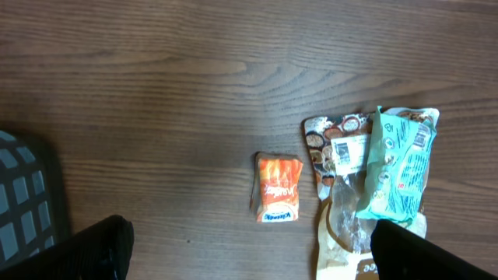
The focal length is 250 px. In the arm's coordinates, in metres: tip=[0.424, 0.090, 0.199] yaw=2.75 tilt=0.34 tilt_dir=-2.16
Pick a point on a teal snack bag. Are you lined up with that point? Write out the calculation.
Teal snack bag: at (403, 131)
Going straight down, the gripper lands at: (237, 148)
Gap right in the picture ≈ 0.174 m
Gap up in the picture ≈ 0.025 m
Picture right, in the arm's axes = (cos(yaw), sin(yaw)) = (cos(2.75), sin(2.75)) = (-0.924, 0.382)
Picture up, in the arm's axes = (-sin(yaw), cos(yaw)) = (-0.382, -0.924)
Move = gap right · picture right + gap up · picture up = 0.174 · (-0.924, 0.382) + 0.025 · (-0.382, -0.924) = (-0.170, 0.043) m
Goal = tip + move = (0.424, 0.090) + (-0.170, 0.043) = (0.254, 0.133) m
Distance to move = √((-0.170)² + 0.043²) = 0.175 m
Lined up (within 0.02 m)? 0.175 ≥ 0.02, so no
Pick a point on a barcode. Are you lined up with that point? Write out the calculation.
Barcode: at (341, 147)
Going straight down, the gripper lands at: (237, 148)
Gap right in the picture ≈ 0.113 m
Gap up in the picture ≈ 0.006 m
Picture right, in the arm's axes = (cos(yaw), sin(yaw)) = (cos(2.75), sin(2.75)) = (-0.924, 0.382)
Picture up, in the arm's axes = (-sin(yaw), cos(yaw)) = (-0.382, -0.924)
Move = gap right · picture right + gap up · picture up = 0.113 · (-0.924, 0.382) + 0.006 · (-0.382, -0.924) = (-0.107, 0.038) m
Goal = tip + move = (0.424, 0.090) + (-0.107, 0.038) = (0.317, 0.128) m
Distance to move = √((-0.107)² + 0.038²) = 0.114 m
Lined up (within 0.02 m)? 0.114 ≥ 0.02, so no
